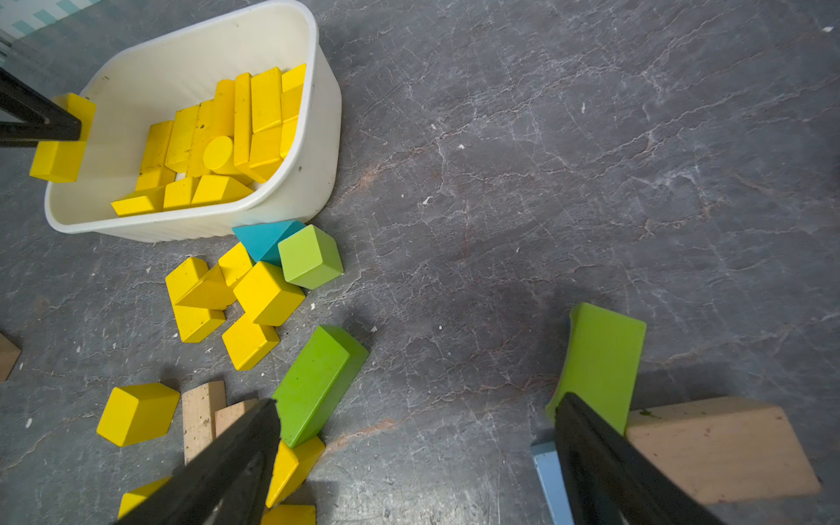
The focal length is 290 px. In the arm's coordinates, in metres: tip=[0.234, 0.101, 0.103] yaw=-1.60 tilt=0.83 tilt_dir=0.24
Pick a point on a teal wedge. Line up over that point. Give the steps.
Teal wedge: pixel (266, 238)
Spot straight below the gripper: (456, 393)
Error right in the image: about -0.129 m
Error up in the image: about 0.094 m
Image right, in the arm's axes = (cos(yaw), sin(yaw)) = (cos(-1.60), sin(-1.60)) = (-0.029, -1.000)
Image up, in the arm's axes = (-sin(yaw), cos(yaw)) = (1.000, -0.029)
Move = error right * image right + error up * image up = -0.129 * (-0.029, -1.000) + 0.094 * (1.000, -0.029) = (0.098, 0.126) m
Goal = tip + move = (0.234, 0.101) + (0.098, 0.126) = (0.332, 0.227) m
Distance to move = sqrt(0.098^2 + 0.126^2) = 0.160 m
Lined up before the move (within 0.02 m)? 0.160 >= 0.02, so no
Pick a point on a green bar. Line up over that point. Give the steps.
Green bar: pixel (318, 382)
Spot straight below the gripper: (456, 393)
Error right in the image: about -0.078 m
Error up in the image: about 0.005 m
Image right, in the arm's axes = (cos(yaw), sin(yaw)) = (cos(-1.60), sin(-1.60)) = (-0.029, -1.000)
Image up, in the arm's axes = (-sin(yaw), cos(yaw)) = (1.000, -0.029)
Move = error right * image right + error up * image up = -0.078 * (-0.029, -1.000) + 0.005 * (1.000, -0.029) = (0.007, 0.078) m
Goal = tip + move = (0.234, 0.101) + (0.007, 0.078) = (0.241, 0.179) m
Distance to move = sqrt(0.007^2 + 0.078^2) = 0.078 m
Lined up before the move (within 0.02 m)? 0.078 >= 0.02, so no
